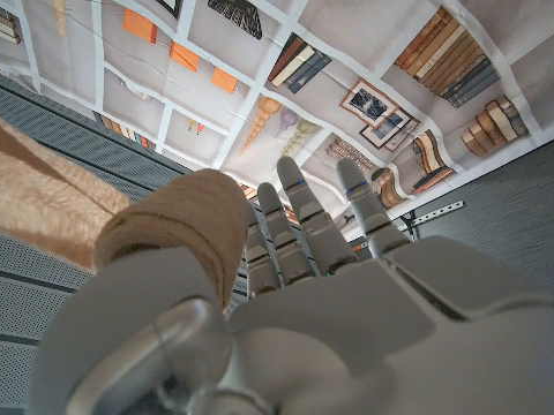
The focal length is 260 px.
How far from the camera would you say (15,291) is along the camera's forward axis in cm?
95.9

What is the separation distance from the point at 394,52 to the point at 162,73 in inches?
20.05

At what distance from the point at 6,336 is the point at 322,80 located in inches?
53.23

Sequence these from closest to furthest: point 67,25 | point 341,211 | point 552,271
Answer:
1. point 67,25
2. point 341,211
3. point 552,271

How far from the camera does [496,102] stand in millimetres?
577

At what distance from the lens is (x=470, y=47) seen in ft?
1.734

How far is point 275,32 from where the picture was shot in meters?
0.523

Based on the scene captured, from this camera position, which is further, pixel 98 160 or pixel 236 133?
pixel 98 160

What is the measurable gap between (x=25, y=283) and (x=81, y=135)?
29.14 inches

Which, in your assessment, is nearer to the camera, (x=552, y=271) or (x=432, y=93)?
(x=432, y=93)

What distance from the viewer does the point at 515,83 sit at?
0.552m

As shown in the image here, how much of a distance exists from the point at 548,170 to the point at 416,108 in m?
1.241

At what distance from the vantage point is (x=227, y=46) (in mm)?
547

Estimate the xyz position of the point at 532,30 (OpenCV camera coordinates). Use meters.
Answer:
(0.460, -0.294, 0.499)

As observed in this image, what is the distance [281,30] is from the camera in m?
0.519

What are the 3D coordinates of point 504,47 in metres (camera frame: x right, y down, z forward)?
(0.435, -0.281, 0.525)

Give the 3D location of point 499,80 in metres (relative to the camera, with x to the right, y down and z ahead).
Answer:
(0.457, -0.241, 0.563)

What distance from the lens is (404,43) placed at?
0.524m

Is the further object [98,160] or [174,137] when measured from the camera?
[98,160]

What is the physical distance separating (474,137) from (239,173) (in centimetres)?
61.4

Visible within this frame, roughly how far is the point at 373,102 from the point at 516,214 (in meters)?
1.275

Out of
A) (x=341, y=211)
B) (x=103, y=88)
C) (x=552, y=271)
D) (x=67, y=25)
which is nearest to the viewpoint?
(x=67, y=25)

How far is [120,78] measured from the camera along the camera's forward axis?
61.7cm
